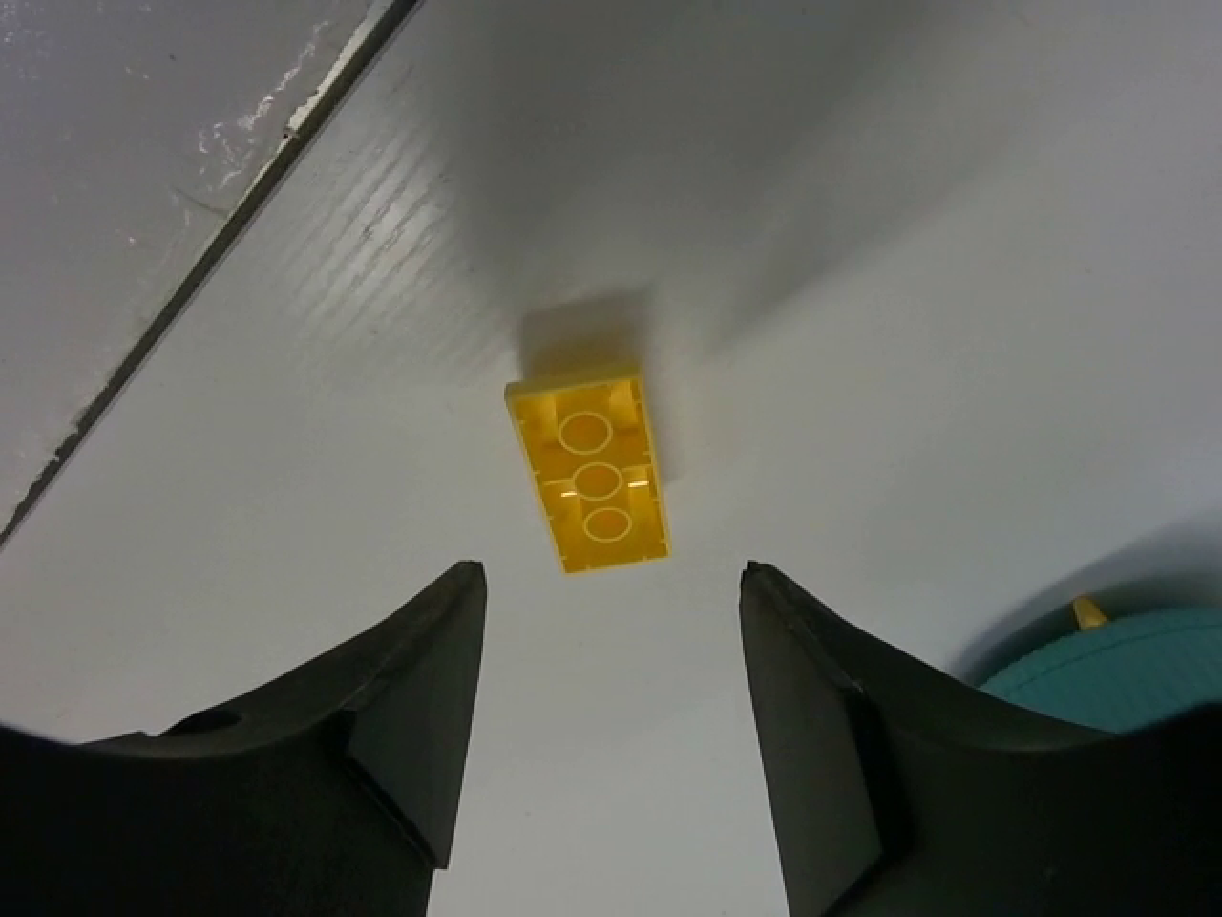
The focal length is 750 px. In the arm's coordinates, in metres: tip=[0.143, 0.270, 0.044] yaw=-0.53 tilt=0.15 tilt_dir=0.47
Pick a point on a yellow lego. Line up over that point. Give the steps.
Yellow lego: at (583, 425)
Spot straight below the gripper: (597, 440)
Error right in the image ≈ -0.003 m
Error up in the image ≈ 0.005 m
Image right, in the arm's axes = (cos(yaw), sin(yaw)) = (cos(-0.53), sin(-0.53)) = (0.863, -0.506)
Image up, in the arm's axes = (-sin(yaw), cos(yaw)) = (0.506, 0.863)
Move = error right × image right + error up × image up = -0.003 × (0.863, -0.506) + 0.005 × (0.506, 0.863) = (0.000, 0.006) m
New position = tip + move = (0.143, 0.270) + (0.000, 0.006) = (0.143, 0.276) m
Length of the move = √(0.000² + 0.006²) = 0.006 m
Lined up to begin with (within 0.02 m)? 0.006 < 0.02, so yes
